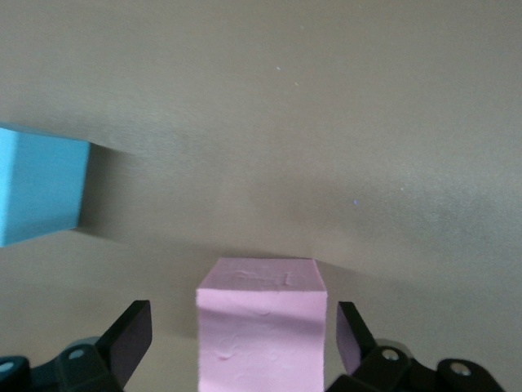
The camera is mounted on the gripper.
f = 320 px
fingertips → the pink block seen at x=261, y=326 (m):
0.017
